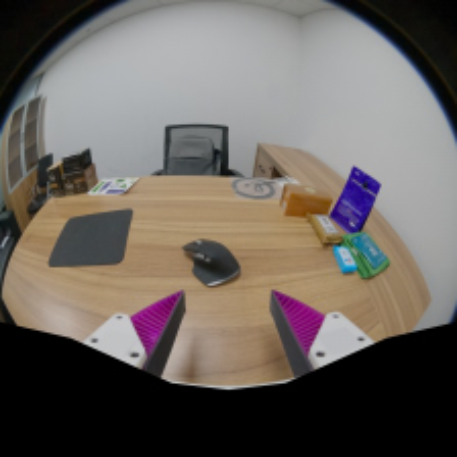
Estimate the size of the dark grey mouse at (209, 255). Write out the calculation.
Real size ~ 9.4 cm
Endpoints: (201, 239), (223, 283)
Size in pixels = sqrt((223 - 201)**2 + (283 - 239)**2) = 49 px
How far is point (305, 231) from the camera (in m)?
0.465
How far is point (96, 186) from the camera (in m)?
0.569
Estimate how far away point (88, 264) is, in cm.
29.6
